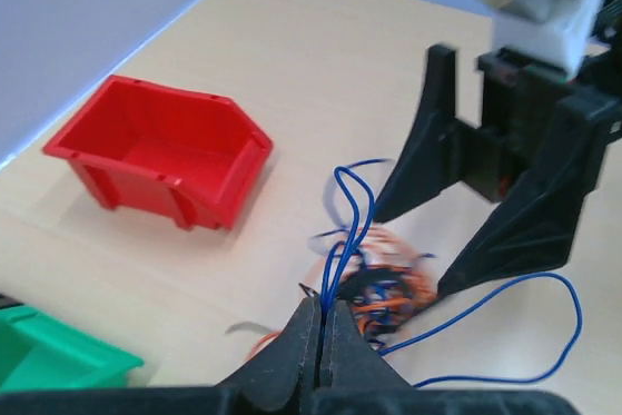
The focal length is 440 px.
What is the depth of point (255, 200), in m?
0.469
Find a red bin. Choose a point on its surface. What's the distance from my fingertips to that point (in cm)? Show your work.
Where the fingertips would meet: at (326, 307), depth ≈ 14.9 cm
Red bin: at (178, 154), depth ≈ 50.0 cm
Forward = object depth − fingertip depth = 50.0 − 14.9 = 35.1 cm
Right of the fingertips ≈ -18.5 cm
Down from the fingertips ≈ -13.8 cm
Distance = √(forward² + right² + down²) = √(35.1² + (-18.5)² + (-13.8)²) = 42.0 cm
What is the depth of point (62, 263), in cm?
42.3
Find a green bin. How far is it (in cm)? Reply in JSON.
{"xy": [32, 351], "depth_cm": 37.0}
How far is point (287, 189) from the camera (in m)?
0.479
